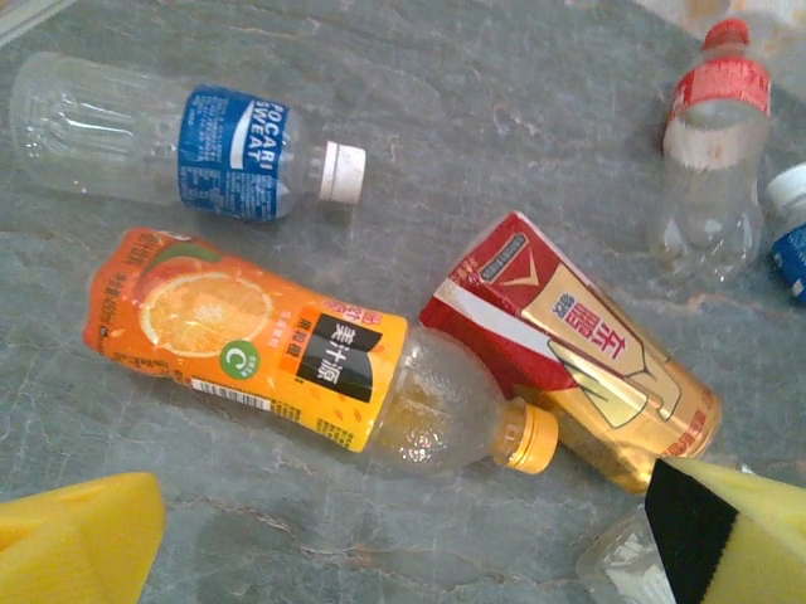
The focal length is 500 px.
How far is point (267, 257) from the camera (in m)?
0.28
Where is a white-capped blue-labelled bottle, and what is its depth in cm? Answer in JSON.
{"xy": [105, 131], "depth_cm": 22.4}
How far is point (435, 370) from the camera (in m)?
0.20
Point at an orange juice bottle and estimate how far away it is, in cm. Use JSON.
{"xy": [185, 313], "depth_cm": 19.2}
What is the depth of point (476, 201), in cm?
32.1
